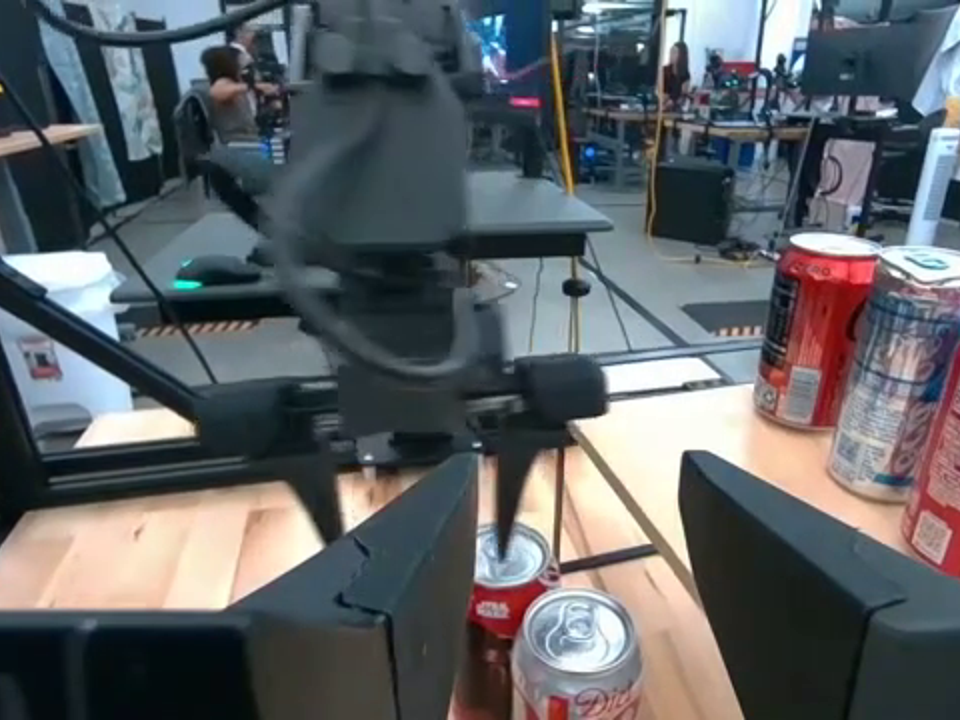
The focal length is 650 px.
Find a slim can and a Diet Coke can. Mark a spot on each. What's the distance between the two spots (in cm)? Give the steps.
Slim can: at (933, 287), depth ≈ 31.5 cm
Diet Coke can: at (577, 657), depth ≈ 29.9 cm
Offset across the image ≈ 24.7 cm
Depth offset = 31.5 - 29.9 = 1.6 cm
Distance = sqrt(offset across the image^2 + depth offset^2) = sqrt(24.7^2 + 1.6^2) = 24.8 cm
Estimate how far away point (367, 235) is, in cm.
21.9
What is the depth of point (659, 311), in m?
3.380
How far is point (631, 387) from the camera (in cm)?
79.2
